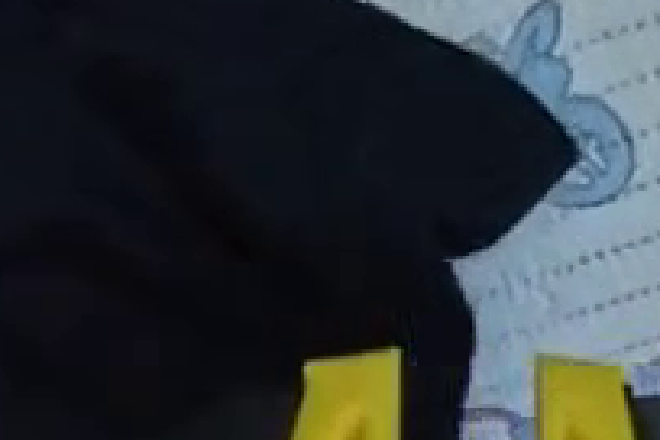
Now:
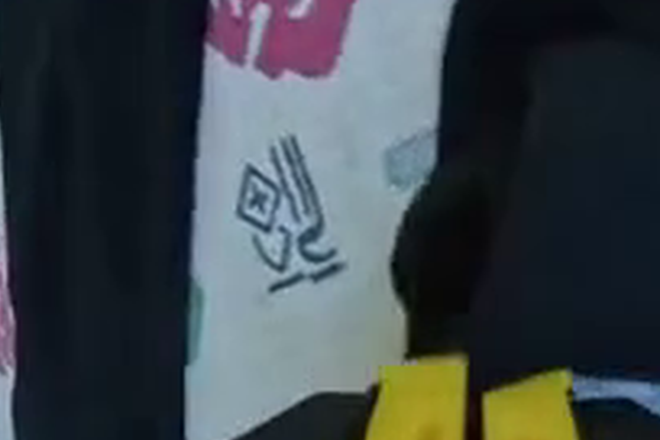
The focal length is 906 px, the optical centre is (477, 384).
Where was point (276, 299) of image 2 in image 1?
out of view
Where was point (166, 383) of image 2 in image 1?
out of view
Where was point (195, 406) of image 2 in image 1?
out of view
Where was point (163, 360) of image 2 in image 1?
out of view
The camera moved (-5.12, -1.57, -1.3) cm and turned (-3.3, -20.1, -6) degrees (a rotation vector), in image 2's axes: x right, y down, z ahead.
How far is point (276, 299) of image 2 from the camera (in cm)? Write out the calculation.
Same point in image 1: out of view, so can't triangulate
Depth by eye ≈ 34.9 cm
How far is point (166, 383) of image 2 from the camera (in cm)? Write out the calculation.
Same point in image 1: out of view, so can't triangulate
Depth by eye ≈ 40.1 cm
